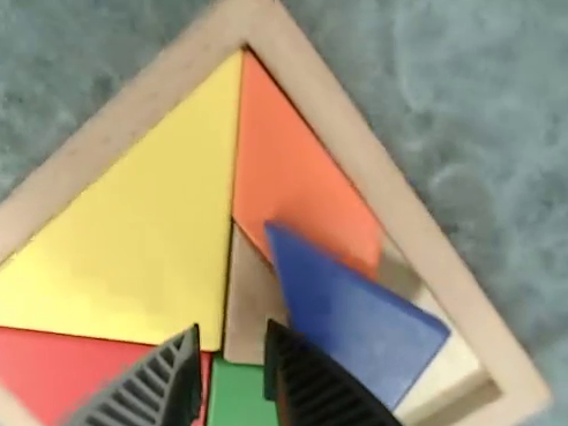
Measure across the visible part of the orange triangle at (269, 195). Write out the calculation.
True size ≈ 2.4 cm
Endpoints: (237, 221), (327, 151)
Size in pixels = √((327 - 237)² + (221 - 151)²) = 114 px
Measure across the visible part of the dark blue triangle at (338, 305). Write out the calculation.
True size ≈ 4.4 cm
Endpoints: (274, 255), (423, 371)
Size in pixels = √((423 - 274)² + (371 - 255)²) = 189 px
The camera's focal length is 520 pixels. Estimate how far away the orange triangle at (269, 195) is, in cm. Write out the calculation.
Distance from the camera = focal length · true size / size in pixels = 520 · 2.4 / 114 = 10.9 cm
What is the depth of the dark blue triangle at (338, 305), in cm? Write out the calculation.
Distance from the camera = focal length · true size / size in pixels = 520 · 4.4 / 189 = 12.1 cm
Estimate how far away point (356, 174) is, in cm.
11.3
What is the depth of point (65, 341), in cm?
12.5
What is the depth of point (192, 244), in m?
0.117
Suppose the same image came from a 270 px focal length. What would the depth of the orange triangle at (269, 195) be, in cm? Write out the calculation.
Distance from the camera = focal length · true size / size in pixels = 270 · 2.4 / 114 = 5.7 cm
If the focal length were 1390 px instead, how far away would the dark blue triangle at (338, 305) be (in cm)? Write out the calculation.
Distance from the camera = focal length · true size / size in pixels = 1390 · 4.4 / 189 = 32.4 cm
